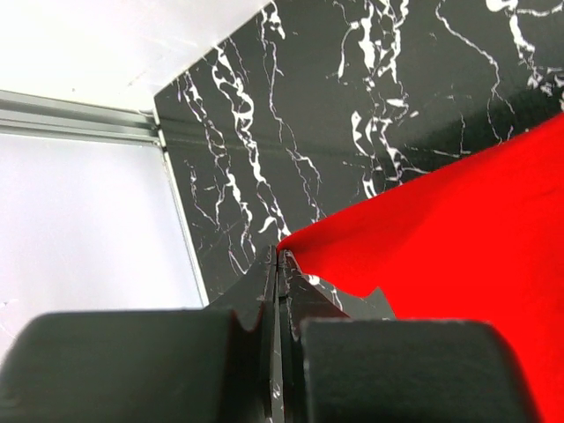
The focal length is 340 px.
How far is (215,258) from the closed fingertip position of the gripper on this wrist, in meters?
0.232

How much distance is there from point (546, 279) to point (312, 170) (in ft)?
0.585

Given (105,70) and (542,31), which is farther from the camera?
(105,70)

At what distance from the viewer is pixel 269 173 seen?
0.321 m

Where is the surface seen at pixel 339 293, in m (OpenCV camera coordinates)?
(0.048, 0.066, 0.292)

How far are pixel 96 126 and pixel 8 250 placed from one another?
0.161 metres

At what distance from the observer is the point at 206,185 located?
366 millimetres

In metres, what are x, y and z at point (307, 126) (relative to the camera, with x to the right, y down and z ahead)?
(0.021, -0.076, 0.295)

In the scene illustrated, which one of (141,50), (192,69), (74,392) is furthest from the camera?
(192,69)

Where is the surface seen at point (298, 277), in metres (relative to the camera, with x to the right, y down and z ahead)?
(0.005, 0.020, 0.111)

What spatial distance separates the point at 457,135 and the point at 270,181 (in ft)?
0.524

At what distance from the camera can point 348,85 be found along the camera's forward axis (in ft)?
0.891

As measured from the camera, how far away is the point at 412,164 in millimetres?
250

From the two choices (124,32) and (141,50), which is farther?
(141,50)

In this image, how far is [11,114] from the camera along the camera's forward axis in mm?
319

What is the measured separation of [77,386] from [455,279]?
8.50 inches

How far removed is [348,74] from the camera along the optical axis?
0.271 meters

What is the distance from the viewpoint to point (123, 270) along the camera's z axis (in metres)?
0.377

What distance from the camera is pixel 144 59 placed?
1.122 feet

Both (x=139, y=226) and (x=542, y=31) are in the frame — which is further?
(x=139, y=226)

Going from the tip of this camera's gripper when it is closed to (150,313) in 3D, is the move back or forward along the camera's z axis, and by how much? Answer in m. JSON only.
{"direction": "back", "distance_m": 0.114}

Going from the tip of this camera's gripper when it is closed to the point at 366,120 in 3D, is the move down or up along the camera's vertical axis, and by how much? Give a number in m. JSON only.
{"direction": "up", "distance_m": 0.093}

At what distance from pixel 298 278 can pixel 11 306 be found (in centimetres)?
30.2

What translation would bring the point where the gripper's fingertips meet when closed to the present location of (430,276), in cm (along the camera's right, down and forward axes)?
(9.3, 1.9, 6.2)

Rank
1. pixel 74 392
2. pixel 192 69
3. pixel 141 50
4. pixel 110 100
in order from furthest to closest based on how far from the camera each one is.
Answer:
pixel 110 100 > pixel 192 69 > pixel 141 50 > pixel 74 392

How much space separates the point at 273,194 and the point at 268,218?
0.023 meters

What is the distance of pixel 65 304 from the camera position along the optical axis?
0.322 meters
